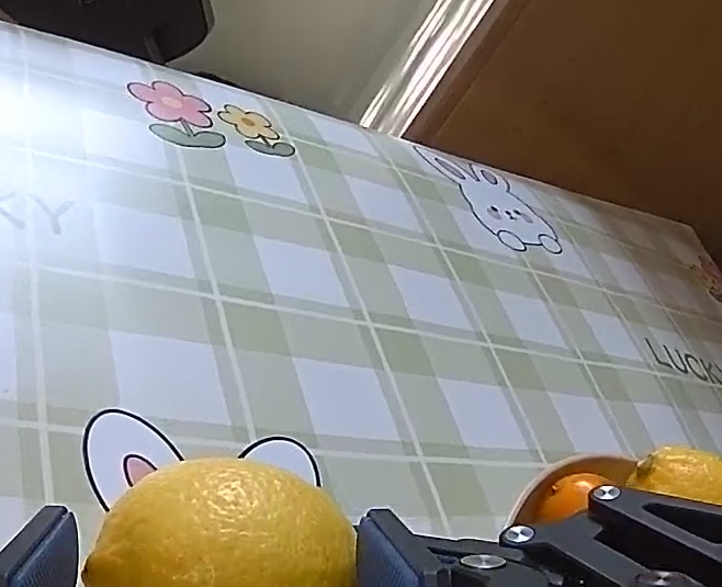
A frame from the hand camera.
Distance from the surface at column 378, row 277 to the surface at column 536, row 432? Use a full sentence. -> The direct distance between the surface at column 536, row 432 and the surface at column 378, row 277 works out to 9.1 centimetres.
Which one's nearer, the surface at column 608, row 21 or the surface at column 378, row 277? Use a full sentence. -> Measured from the camera, the closer of the surface at column 608, row 21 and the surface at column 378, row 277 is the surface at column 378, row 277.
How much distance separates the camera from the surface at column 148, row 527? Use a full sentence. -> The surface at column 148, row 527 has a depth from the camera of 14.2 centimetres.
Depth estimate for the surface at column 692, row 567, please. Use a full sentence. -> The z-distance from the camera to the surface at column 692, row 567 is 16.2 centimetres.
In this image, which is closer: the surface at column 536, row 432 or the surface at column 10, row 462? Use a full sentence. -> The nearer to the camera, of the surface at column 536, row 432 and the surface at column 10, row 462, is the surface at column 10, row 462.
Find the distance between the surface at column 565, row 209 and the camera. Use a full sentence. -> Looking through the camera, the surface at column 565, row 209 is about 53.1 centimetres away.
